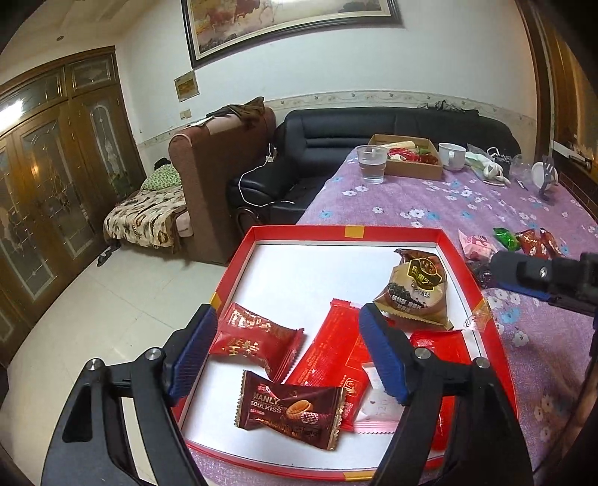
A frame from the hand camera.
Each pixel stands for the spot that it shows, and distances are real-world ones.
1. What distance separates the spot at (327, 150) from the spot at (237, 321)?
147.8 centimetres
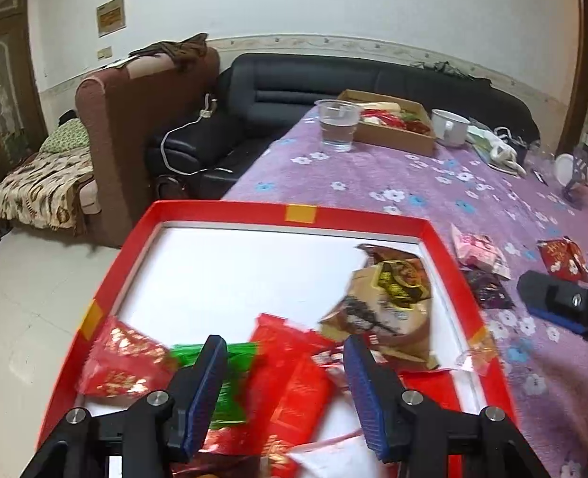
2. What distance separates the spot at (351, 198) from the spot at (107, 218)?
130.5 centimetres
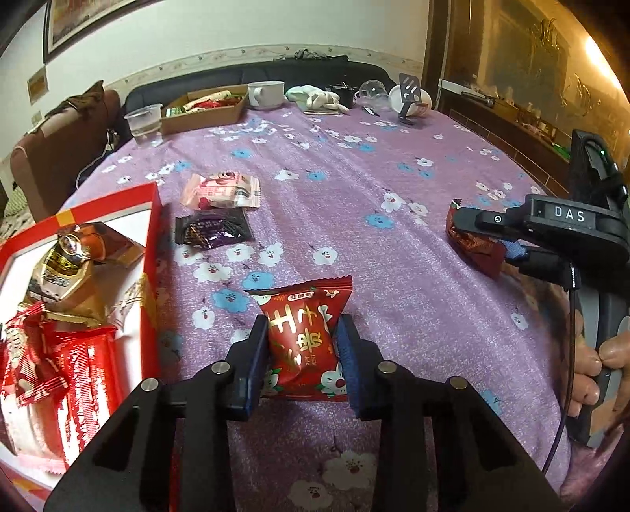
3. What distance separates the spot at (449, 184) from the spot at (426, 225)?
12.2 centimetres
